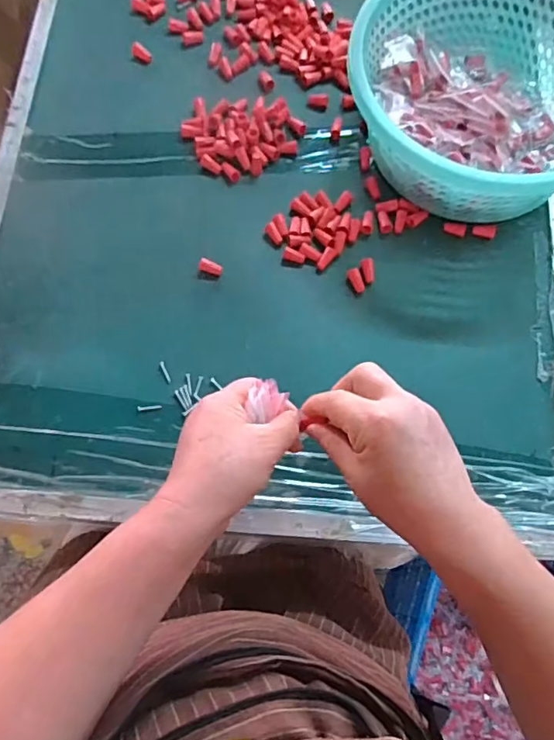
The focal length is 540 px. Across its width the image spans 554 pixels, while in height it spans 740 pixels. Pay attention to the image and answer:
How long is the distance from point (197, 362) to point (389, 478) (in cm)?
25.4

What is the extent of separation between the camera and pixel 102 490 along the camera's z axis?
46.7cm

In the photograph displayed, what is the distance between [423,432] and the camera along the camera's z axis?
332 mm

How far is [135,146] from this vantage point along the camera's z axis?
0.62m

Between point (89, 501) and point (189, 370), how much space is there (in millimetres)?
149

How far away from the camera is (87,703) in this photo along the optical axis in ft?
0.89

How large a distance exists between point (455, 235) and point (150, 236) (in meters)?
0.31

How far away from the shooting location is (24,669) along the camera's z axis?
25.3 centimetres

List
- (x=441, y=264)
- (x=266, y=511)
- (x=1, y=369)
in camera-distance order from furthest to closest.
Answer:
(x=441, y=264)
(x=1, y=369)
(x=266, y=511)

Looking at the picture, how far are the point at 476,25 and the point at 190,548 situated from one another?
622 mm

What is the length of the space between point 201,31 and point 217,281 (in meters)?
0.33

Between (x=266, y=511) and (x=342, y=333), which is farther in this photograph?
(x=342, y=333)

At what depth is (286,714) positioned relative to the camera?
272mm

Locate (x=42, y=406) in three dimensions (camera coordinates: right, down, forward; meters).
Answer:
(-0.217, 0.036, 0.497)

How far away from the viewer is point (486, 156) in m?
0.55

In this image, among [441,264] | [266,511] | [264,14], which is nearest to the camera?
[266,511]

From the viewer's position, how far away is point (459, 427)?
0.50 metres

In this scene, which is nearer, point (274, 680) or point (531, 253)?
point (274, 680)

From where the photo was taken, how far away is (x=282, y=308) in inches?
21.57

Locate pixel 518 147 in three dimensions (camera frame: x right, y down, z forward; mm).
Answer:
(252, -227, 590)

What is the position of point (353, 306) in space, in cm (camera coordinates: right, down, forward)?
(7.6, -6.0, 54.7)

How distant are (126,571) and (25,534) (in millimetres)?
1049

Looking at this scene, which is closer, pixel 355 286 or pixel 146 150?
pixel 355 286
